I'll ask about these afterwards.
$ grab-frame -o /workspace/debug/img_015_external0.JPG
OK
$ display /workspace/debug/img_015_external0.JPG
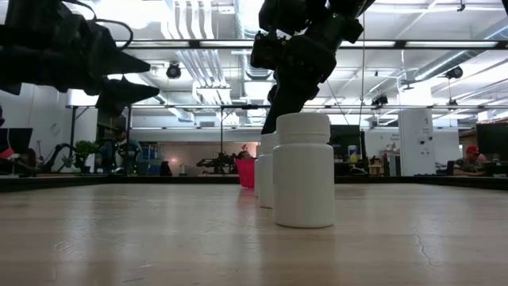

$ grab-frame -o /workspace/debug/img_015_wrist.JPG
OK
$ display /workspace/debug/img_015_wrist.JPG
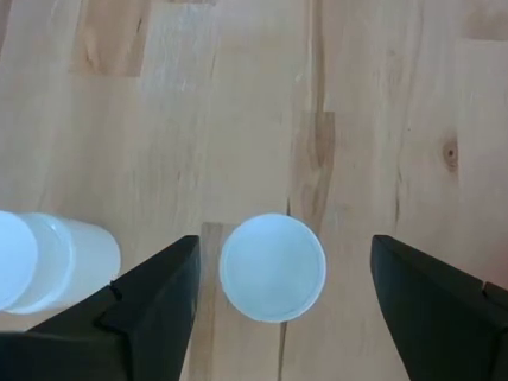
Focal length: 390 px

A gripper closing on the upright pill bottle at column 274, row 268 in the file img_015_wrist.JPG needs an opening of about four centimetres.
